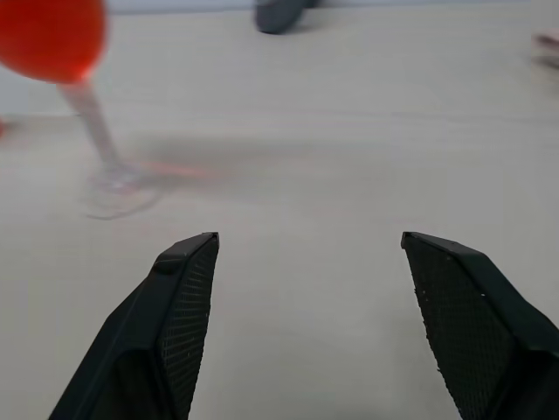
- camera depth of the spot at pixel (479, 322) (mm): 66
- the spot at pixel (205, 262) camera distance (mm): 88
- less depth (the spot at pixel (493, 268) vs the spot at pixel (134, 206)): spot at pixel (493, 268)
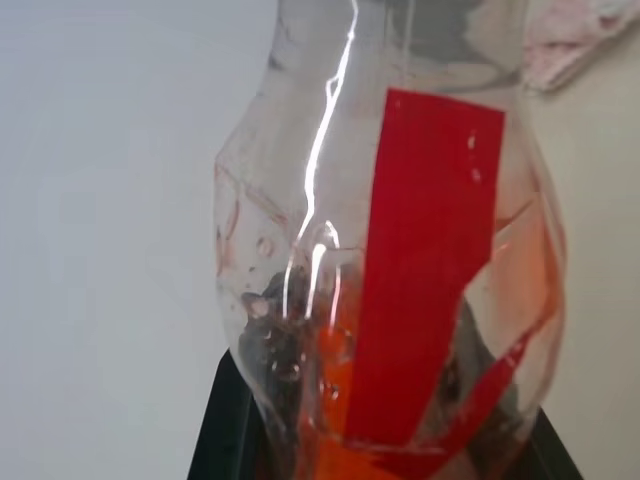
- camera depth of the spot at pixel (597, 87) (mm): 331
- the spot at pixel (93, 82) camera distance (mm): 509
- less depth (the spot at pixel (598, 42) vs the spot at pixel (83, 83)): spot at pixel (598, 42)
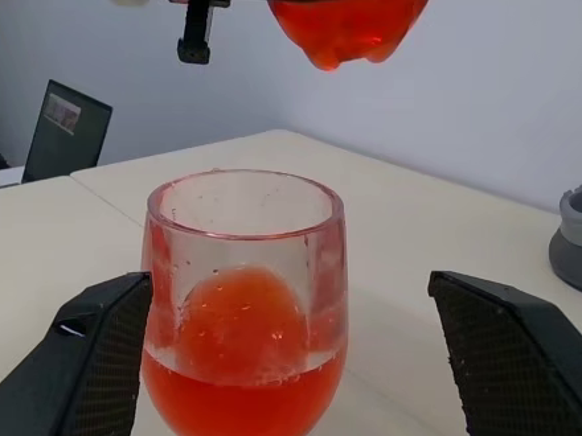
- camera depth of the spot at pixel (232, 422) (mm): 153
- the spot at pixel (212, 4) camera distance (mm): 217
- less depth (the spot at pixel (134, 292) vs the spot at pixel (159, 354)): spot at pixel (134, 292)
